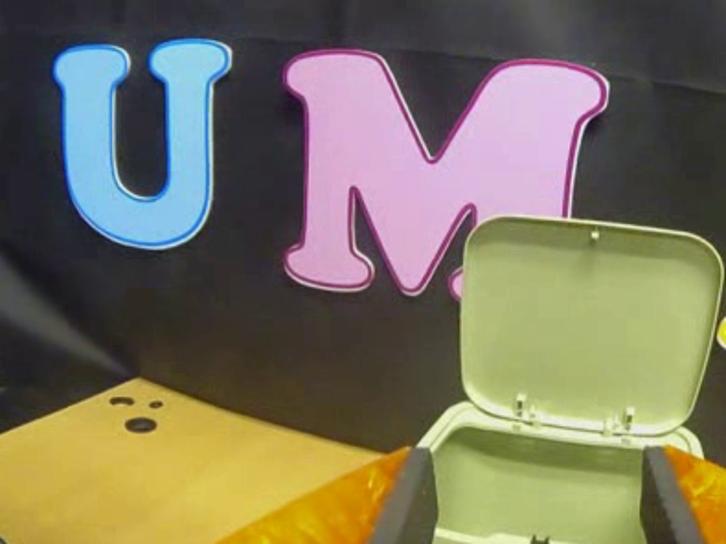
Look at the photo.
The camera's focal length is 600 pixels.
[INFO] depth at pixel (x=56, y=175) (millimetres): 813
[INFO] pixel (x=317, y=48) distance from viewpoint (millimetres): 606
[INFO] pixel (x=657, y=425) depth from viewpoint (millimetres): 416
